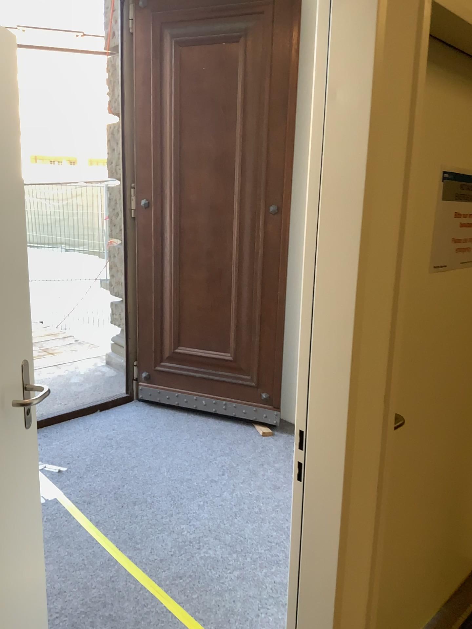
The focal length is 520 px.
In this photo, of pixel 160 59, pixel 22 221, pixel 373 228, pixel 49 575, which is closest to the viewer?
pixel 373 228

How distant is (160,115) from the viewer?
3.52m

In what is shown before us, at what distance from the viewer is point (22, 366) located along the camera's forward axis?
59.5 inches

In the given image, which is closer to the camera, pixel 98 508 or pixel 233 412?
pixel 98 508

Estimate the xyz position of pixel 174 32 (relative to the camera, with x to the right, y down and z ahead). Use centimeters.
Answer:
(-39, -177, 337)

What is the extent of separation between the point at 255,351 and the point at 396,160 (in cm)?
257

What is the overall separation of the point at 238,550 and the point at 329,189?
1882mm

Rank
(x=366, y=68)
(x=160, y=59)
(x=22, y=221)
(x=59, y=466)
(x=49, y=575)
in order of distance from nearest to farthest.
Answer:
(x=366, y=68)
(x=22, y=221)
(x=49, y=575)
(x=59, y=466)
(x=160, y=59)

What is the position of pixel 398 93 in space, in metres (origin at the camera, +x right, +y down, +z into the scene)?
(0.33, -0.44, 1.07)

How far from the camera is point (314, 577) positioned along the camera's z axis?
1.22 metres

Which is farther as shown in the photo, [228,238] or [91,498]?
[228,238]

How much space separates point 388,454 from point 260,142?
2.33 meters

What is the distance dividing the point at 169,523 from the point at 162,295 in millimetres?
1670

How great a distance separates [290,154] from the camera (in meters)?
3.23

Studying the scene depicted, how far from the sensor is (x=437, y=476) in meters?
1.85

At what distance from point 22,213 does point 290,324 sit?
2.22 m

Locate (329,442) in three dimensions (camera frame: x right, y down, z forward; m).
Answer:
(0.21, 0.30, 1.16)

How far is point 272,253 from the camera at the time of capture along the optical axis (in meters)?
3.41

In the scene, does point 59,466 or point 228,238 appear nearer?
point 59,466

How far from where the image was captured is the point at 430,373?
5.42ft

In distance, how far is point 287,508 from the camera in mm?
2555

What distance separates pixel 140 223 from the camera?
379 centimetres

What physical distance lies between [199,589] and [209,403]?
172cm
